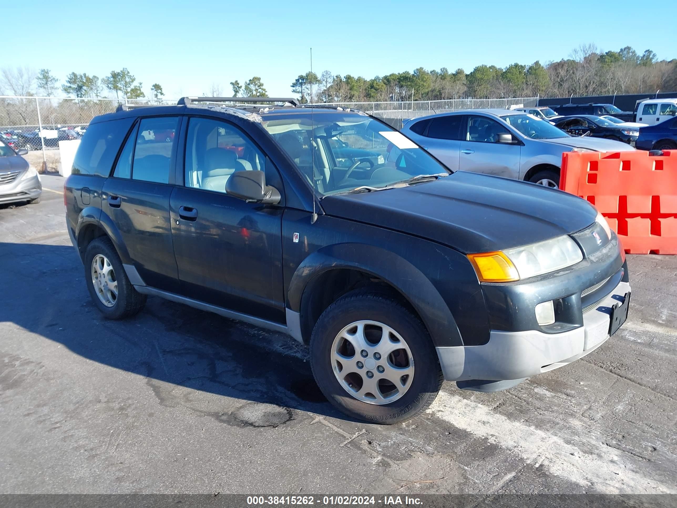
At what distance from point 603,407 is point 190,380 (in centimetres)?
275

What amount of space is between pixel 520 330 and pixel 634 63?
229ft

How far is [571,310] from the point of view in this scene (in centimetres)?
284

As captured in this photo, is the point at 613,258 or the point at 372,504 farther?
the point at 613,258

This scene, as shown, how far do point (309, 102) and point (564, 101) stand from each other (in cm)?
4092

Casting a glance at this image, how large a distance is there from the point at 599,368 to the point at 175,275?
3.21 m

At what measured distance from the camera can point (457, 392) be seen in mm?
3643

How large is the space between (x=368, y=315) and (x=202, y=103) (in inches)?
104

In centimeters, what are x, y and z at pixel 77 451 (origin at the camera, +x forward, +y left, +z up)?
(313, 150, -113)

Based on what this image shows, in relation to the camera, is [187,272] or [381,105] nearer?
[187,272]

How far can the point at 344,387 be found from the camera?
3.26 m

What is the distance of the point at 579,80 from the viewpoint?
186 feet

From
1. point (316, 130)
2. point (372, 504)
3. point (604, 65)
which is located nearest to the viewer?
point (372, 504)

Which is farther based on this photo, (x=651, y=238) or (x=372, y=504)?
(x=651, y=238)

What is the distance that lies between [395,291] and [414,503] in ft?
3.60

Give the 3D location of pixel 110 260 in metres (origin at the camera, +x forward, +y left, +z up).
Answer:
(4.84, 2.03, -0.06)

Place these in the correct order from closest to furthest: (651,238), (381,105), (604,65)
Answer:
(651,238)
(381,105)
(604,65)

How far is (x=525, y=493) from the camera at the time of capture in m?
2.62

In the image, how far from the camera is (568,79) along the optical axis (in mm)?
58125

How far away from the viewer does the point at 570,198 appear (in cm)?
371

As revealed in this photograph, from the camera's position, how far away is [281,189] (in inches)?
137

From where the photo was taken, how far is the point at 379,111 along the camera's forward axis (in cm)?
2652

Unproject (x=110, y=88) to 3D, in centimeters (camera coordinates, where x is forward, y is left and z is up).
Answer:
(3816, 1600, 1161)
